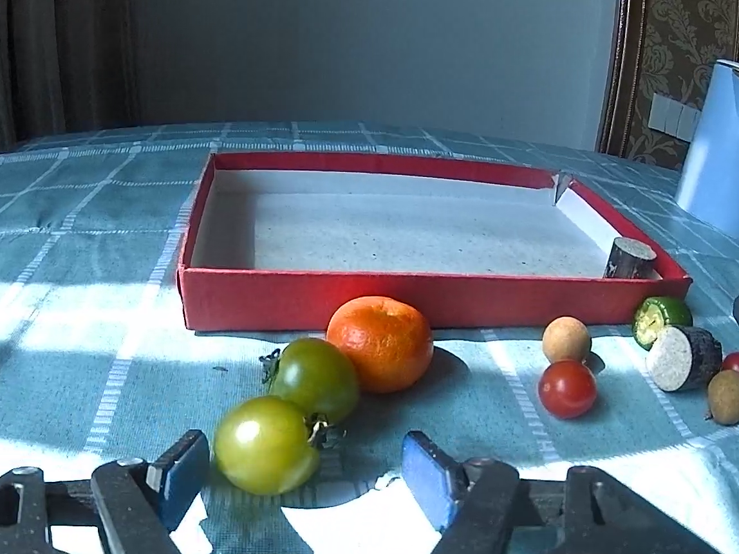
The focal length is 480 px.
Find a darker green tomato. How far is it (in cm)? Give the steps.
Pixel: (316, 379)
Edge pixels: (278, 355), (357, 404)
Size in the image = √((357 − 278)² + (404 − 355)²) = 93 px
Physical size ≈ 3.3 cm
Distance from the camera = focal length × physical size ÷ size in the image = 480 × 3.3 ÷ 93 = 17.0 cm
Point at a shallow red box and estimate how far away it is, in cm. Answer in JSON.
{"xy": [470, 302], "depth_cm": 22.1}
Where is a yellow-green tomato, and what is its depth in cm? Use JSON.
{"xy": [264, 445], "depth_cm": 13.8}
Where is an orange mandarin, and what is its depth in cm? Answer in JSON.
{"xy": [380, 343], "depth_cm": 18.2}
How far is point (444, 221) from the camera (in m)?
0.342
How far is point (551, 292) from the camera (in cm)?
22.2
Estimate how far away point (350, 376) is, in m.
0.170
